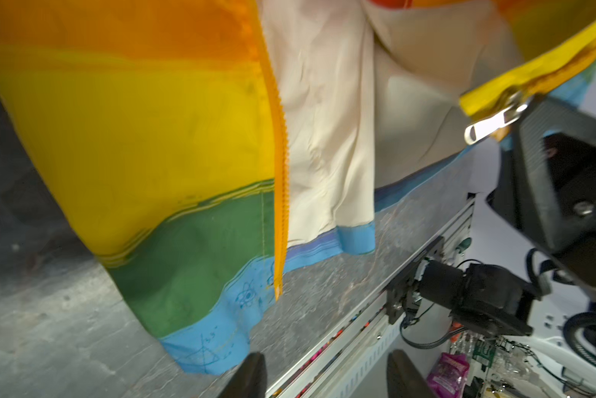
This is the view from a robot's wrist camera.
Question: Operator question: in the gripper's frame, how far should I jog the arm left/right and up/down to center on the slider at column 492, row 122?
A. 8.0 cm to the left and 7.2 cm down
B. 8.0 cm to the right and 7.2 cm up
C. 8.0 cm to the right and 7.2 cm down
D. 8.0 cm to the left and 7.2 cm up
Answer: B. 8.0 cm to the right and 7.2 cm up

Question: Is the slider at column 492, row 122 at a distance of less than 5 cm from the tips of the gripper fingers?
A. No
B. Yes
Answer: A. No

